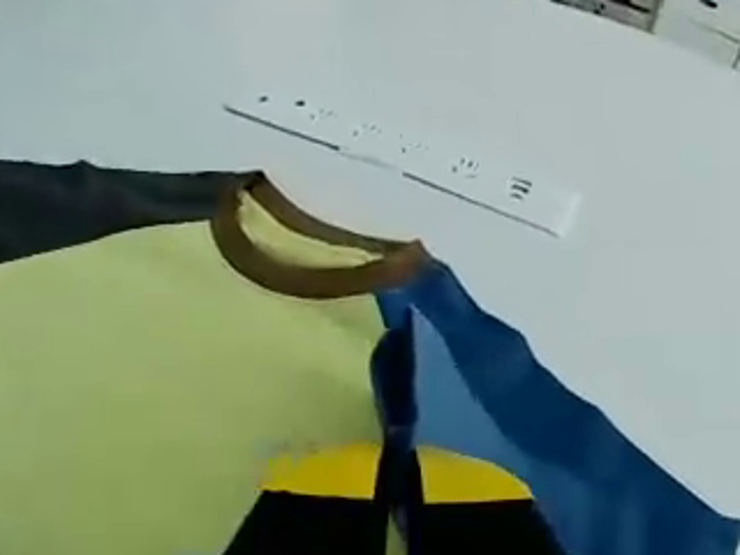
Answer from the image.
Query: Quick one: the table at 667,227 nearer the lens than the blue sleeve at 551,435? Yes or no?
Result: No
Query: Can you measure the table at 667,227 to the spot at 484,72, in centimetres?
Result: 25.4 centimetres
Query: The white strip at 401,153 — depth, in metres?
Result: 0.352 metres
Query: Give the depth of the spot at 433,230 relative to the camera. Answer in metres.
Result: 0.300 metres
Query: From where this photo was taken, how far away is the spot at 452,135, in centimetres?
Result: 37.3 centimetres
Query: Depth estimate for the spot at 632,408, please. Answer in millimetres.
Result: 219 millimetres
